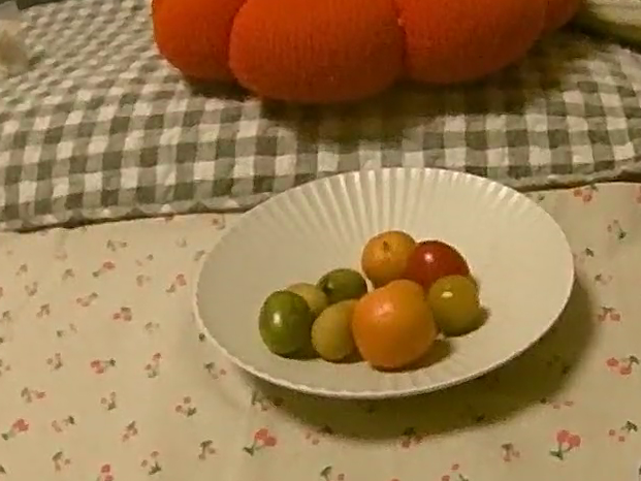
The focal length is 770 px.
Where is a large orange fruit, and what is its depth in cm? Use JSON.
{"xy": [394, 324], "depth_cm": 36.9}
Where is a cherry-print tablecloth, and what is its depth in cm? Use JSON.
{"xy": [472, 479], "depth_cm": 34.9}
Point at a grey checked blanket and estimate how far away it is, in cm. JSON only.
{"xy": [183, 138], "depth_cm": 56.4}
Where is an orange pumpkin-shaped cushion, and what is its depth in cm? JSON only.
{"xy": [369, 9], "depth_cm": 50.7}
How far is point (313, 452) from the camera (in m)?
0.38
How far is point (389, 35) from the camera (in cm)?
51.0
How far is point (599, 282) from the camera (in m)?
0.46
